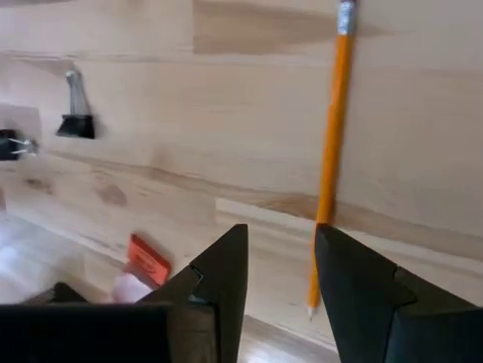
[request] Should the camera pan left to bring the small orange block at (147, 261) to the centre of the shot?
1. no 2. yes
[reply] 2
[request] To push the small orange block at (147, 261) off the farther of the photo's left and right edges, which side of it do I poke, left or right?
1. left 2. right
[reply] 1
